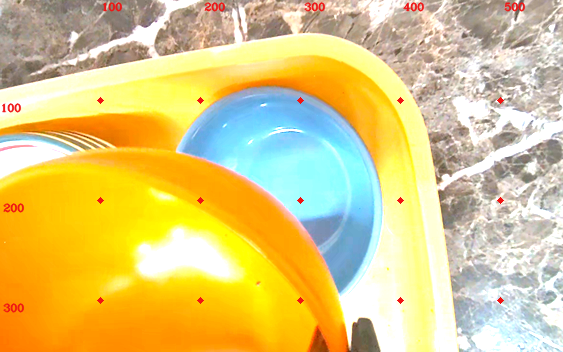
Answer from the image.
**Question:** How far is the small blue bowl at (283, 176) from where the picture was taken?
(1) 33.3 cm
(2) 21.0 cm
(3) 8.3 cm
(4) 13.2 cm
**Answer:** (2)

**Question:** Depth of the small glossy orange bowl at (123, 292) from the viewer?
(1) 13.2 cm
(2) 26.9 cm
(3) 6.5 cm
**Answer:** (1)

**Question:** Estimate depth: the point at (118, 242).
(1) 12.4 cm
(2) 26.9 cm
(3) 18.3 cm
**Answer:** (1)

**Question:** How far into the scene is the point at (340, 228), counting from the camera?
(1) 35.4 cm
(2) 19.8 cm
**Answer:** (2)

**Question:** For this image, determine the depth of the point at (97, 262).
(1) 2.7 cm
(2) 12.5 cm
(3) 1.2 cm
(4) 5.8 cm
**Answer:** (2)

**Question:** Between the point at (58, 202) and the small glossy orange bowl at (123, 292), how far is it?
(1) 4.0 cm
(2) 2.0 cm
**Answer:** (1)

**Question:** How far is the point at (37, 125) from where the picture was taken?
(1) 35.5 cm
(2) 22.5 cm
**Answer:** (2)

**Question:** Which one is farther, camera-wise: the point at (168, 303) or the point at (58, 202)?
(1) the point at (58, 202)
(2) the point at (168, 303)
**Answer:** (2)

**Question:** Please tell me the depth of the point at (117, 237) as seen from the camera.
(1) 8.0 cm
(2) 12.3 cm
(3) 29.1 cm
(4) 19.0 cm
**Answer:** (2)

